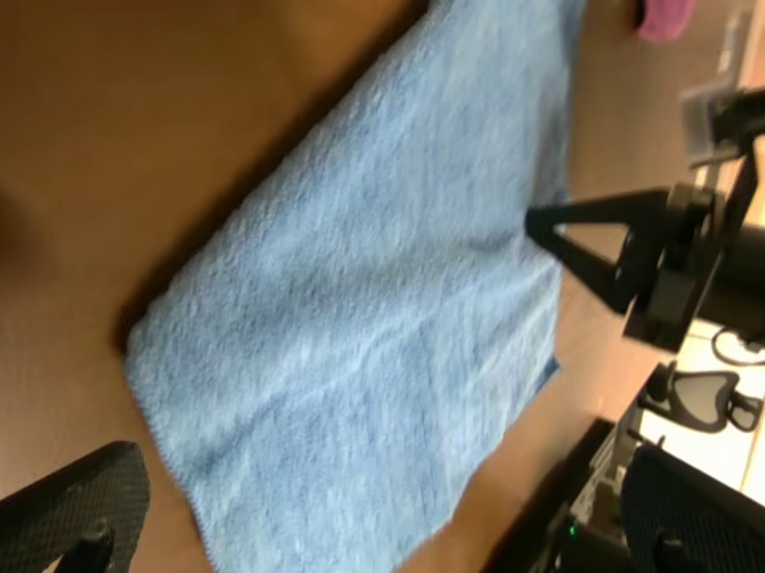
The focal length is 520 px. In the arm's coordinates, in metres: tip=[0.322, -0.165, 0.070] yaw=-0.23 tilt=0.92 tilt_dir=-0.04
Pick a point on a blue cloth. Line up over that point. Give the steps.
Blue cloth: pixel (341, 341)
Where the gripper would land: (139, 350)
Error right in the image ≈ 0.077 m
Error up in the image ≈ -0.021 m
Image right, in the arm's axes = (cos(yaw), sin(yaw)) = (cos(-0.23), sin(-0.23)) = (0.974, -0.228)
Image up, in the arm's axes = (-sin(yaw), cos(yaw)) = (0.228, 0.974)
Move = error right × image right + error up × image up = 0.077 × (0.974, -0.228) + (-0.021) × (0.228, 0.974) = (0.070, -0.038) m
Target = tip + move = (0.322, -0.165) + (0.070, -0.038) = (0.392, -0.203) m
Length of the move = √(0.070² + (-0.038)²) = 0.080 m
Lined up before moving (within 0.02 m)? 0.080 ≥ 0.02, so no
